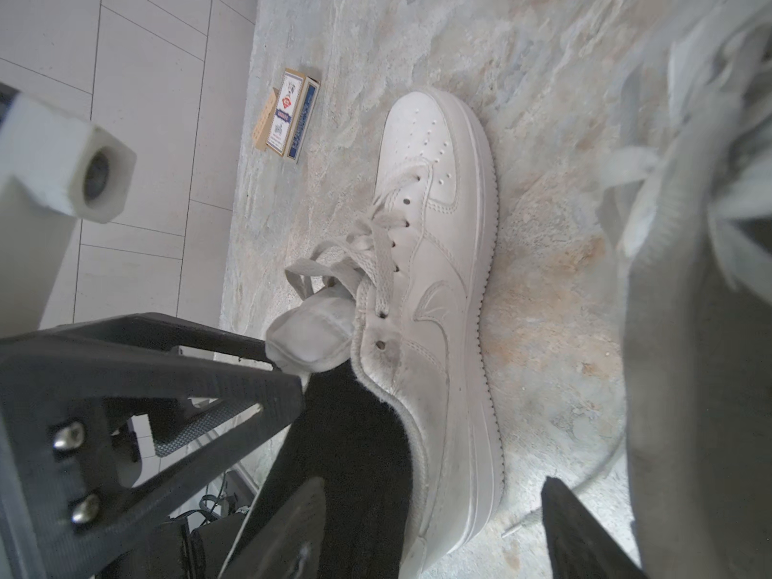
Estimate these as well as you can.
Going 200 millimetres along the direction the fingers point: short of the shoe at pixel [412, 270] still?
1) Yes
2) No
2
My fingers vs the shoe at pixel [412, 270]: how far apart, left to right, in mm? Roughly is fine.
Left: 12 millimetres.
